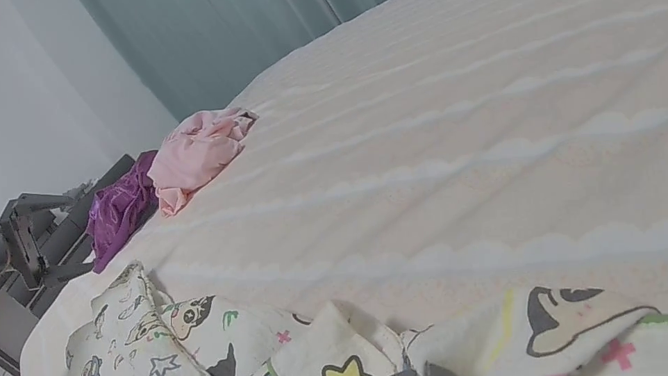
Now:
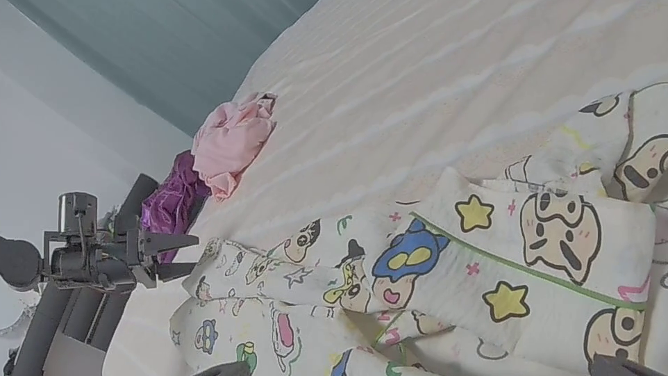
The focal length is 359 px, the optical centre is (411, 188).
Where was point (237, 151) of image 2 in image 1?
[194, 168]
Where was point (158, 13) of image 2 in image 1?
[181, 0]
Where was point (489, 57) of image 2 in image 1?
[469, 142]
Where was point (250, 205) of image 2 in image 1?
[184, 234]
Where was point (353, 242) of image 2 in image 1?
[230, 348]
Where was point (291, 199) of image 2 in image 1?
[214, 248]
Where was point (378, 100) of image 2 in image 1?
[334, 158]
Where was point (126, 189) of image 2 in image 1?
[106, 165]
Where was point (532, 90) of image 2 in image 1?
[509, 209]
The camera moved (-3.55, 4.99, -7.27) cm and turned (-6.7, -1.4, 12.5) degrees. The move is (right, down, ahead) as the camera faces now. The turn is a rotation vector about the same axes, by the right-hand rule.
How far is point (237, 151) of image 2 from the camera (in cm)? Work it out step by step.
Same point in image 1: (194, 168)
Lens distortion: too large to triangulate
Depth by eye ≈ 63.6 cm
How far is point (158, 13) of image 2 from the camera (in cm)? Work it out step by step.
Same point in image 1: (181, 0)
Lens distortion: too large to triangulate
Depth by eye ≈ 165.4 cm
